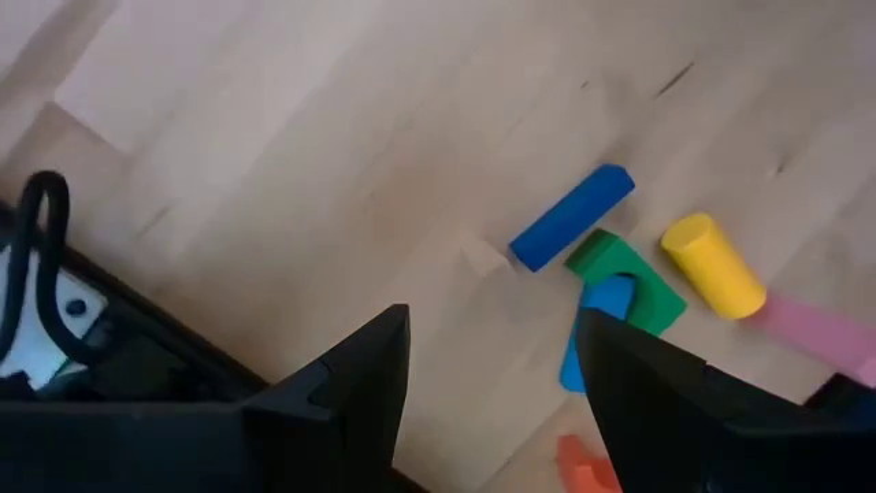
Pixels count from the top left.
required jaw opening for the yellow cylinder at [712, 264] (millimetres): 30
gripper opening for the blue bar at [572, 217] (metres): 0.022
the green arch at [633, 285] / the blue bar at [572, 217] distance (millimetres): 53
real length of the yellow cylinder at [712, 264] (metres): 0.067
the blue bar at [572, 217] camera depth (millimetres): 240
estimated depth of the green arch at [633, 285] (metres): 0.247
